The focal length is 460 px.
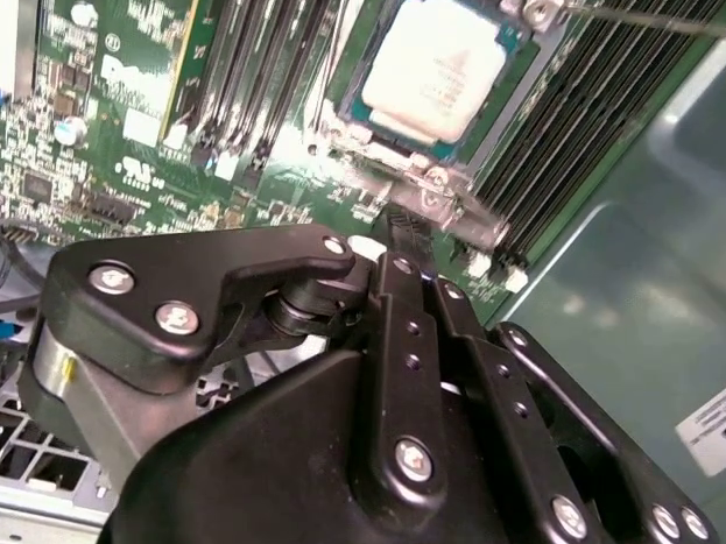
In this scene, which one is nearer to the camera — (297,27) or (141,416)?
(141,416)

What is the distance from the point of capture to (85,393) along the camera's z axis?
0.068 metres

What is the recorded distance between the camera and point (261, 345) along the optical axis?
105 mm

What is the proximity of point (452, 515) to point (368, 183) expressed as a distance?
153 millimetres

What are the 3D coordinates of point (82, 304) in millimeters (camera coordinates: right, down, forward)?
(-40, 5, 65)

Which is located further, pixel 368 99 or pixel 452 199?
pixel 452 199

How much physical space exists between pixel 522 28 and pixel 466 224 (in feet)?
0.266

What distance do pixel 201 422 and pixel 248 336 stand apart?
0.139 feet

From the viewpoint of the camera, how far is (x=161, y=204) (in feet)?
0.669

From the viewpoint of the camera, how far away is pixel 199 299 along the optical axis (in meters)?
0.076

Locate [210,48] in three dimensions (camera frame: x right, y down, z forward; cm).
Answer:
(-5.4, -8.0, 16.3)

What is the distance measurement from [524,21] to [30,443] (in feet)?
0.882

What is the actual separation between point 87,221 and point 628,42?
0.235m

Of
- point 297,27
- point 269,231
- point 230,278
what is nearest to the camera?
point 230,278

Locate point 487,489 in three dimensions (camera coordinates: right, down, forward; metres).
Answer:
(0.020, 0.035, 0.073)

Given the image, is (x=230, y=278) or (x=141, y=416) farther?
(x=230, y=278)

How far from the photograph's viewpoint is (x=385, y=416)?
6.7cm

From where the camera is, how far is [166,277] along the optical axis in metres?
0.077

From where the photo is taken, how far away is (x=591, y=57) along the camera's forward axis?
0.561 ft

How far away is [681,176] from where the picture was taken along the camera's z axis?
6.56 inches

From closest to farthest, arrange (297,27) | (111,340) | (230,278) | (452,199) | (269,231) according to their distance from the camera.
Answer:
1. (111,340)
2. (230,278)
3. (269,231)
4. (297,27)
5. (452,199)

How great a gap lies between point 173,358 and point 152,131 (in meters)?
0.150

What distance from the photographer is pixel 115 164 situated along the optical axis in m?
0.193
